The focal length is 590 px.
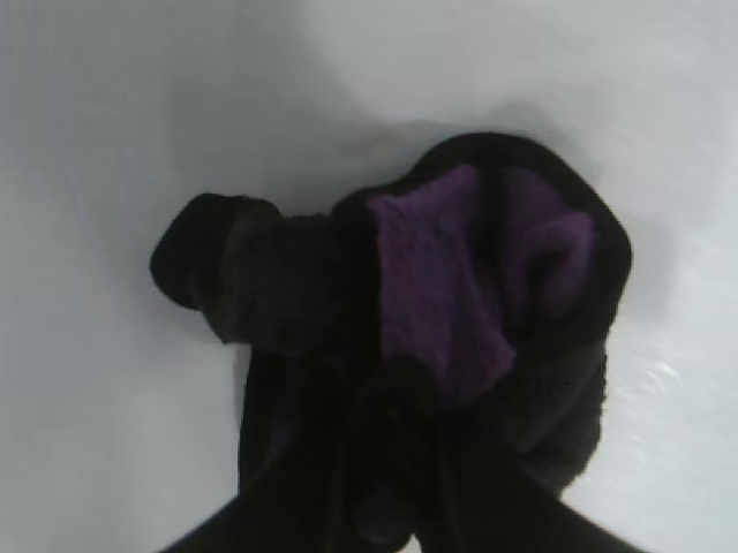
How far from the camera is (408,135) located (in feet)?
0.465

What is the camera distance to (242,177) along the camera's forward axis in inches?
5.85

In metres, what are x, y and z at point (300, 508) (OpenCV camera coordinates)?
(-0.009, 0.030, 0.072)

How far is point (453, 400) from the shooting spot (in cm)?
10.2

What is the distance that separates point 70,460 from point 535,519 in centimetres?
16.8

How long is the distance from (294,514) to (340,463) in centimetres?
1.4

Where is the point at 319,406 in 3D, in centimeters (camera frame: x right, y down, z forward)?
(-0.9, 2.4, 10.0)

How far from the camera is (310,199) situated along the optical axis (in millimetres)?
149

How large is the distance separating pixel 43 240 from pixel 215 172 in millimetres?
54

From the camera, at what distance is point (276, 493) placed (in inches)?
2.98

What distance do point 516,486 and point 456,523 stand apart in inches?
0.49

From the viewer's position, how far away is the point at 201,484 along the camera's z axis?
7.15 inches

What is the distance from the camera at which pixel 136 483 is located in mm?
186

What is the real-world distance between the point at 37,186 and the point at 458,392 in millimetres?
123

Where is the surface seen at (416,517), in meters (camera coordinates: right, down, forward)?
(0.007, 0.039, 0.092)

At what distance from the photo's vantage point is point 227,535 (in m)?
0.066

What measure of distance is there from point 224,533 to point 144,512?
0.472 ft

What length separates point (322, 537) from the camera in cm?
6.5

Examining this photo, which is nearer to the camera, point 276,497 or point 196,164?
point 276,497

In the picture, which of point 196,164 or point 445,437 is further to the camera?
point 196,164
